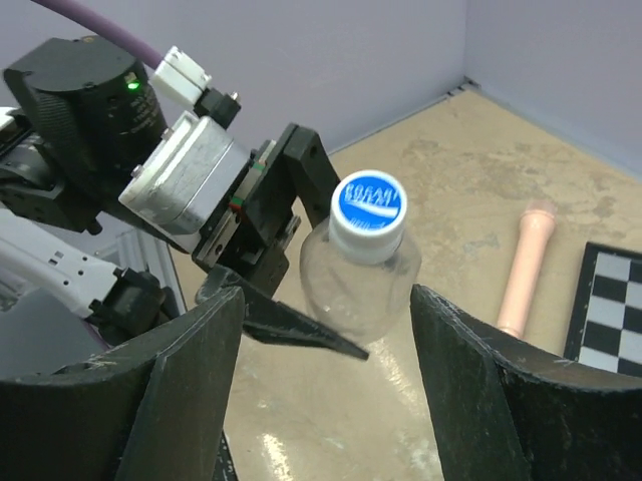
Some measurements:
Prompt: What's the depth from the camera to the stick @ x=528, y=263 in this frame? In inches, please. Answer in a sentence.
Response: The stick @ x=528, y=263 lies at roughly 20.2 inches from the camera.

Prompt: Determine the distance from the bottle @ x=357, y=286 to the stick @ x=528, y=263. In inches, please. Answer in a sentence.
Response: The stick @ x=528, y=263 lies at a distance from the bottle @ x=357, y=286 of about 16.0 inches.

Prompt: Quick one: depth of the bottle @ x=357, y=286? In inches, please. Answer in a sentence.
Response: The bottle @ x=357, y=286 is at a depth of 7.5 inches.

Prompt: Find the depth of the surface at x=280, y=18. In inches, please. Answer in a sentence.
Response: The camera sees the surface at x=280, y=18 at a depth of 25.5 inches.

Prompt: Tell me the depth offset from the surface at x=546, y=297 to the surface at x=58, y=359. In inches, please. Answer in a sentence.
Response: Relative to the surface at x=546, y=297, the surface at x=58, y=359 is further back by 3.8 inches.

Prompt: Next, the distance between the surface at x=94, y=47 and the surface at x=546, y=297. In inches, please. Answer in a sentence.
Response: The direct distance between the surface at x=94, y=47 and the surface at x=546, y=297 works out to 21.1 inches.

